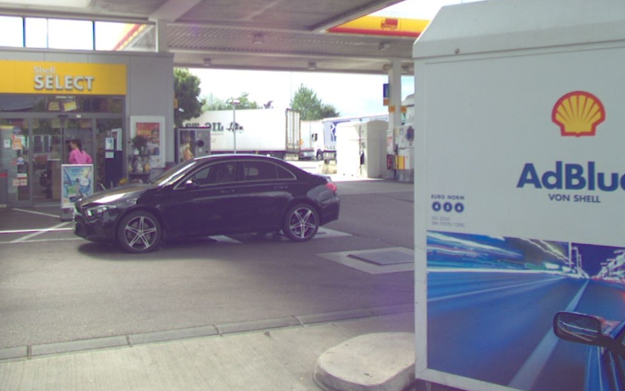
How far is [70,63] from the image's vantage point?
1566 cm

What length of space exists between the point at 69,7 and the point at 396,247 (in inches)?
411

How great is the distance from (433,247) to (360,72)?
22.2m

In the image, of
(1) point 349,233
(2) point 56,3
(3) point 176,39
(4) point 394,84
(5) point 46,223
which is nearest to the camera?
(1) point 349,233

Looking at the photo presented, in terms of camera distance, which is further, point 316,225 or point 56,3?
point 56,3

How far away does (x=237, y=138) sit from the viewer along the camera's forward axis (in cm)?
4479

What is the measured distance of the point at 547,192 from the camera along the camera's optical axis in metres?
3.38

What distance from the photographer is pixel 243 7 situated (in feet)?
51.8

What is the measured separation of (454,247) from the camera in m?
9.98

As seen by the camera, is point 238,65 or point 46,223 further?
point 238,65

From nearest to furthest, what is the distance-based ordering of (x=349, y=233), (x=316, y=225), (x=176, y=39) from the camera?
1. (x=316, y=225)
2. (x=349, y=233)
3. (x=176, y=39)

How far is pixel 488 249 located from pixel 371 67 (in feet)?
68.5

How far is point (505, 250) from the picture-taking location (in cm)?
954

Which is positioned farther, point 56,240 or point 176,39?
point 176,39

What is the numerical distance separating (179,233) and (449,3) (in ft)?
22.6

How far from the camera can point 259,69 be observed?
28711 mm

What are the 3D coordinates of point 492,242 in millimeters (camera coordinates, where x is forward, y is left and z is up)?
(10526, -2871, -721)

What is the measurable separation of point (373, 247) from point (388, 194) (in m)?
9.78

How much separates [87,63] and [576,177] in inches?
585

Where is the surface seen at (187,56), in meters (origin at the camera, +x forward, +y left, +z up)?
(24.07, 4.92, 5.30)

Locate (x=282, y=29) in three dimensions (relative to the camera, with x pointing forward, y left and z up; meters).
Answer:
(18.71, 0.92, 4.88)

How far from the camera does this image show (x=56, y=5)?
1485 centimetres

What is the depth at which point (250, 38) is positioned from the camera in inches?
811
